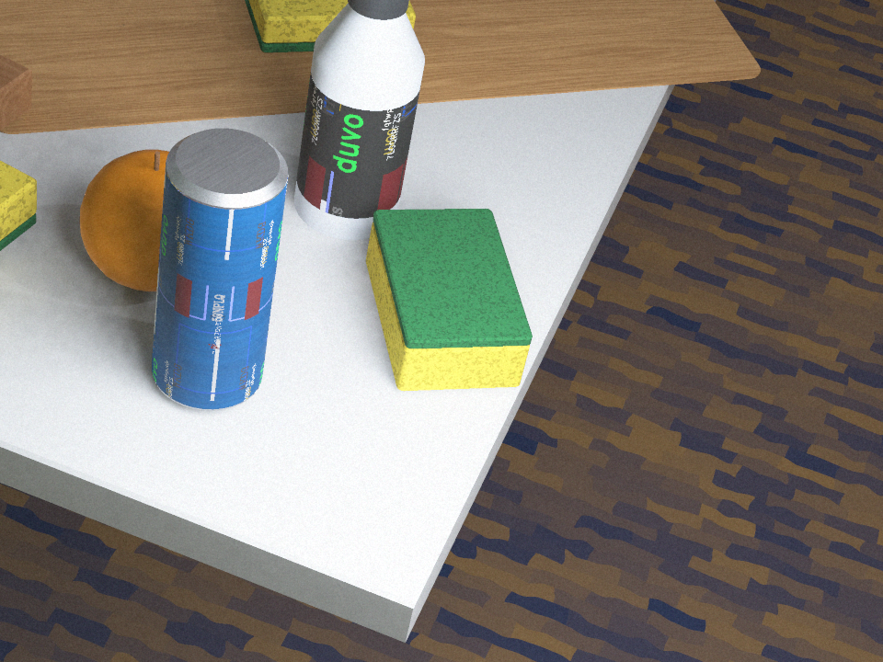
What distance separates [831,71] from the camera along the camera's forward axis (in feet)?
7.836

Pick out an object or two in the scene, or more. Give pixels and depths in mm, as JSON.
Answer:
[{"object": "can", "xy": [217, 267], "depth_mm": 824}]

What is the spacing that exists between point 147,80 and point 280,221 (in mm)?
268

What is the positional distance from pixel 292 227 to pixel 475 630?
2.457 feet

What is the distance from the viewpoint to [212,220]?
2.643 ft

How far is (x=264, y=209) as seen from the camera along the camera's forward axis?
81.0cm

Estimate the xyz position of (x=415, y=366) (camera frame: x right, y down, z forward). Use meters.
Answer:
(-0.013, 0.017, 0.908)

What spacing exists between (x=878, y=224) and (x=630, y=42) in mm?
1081

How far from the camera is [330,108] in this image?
3.092 ft

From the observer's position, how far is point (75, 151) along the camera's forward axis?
1.013m

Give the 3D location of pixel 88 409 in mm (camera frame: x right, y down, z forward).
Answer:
(-165, 37, 881)

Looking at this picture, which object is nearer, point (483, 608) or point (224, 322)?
point (224, 322)

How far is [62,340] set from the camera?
91.0 centimetres

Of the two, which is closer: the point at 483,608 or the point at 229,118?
the point at 229,118

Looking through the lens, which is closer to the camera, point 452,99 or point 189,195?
point 189,195

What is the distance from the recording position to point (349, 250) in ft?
3.247

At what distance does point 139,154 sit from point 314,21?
0.690 feet

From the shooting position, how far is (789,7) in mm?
2481
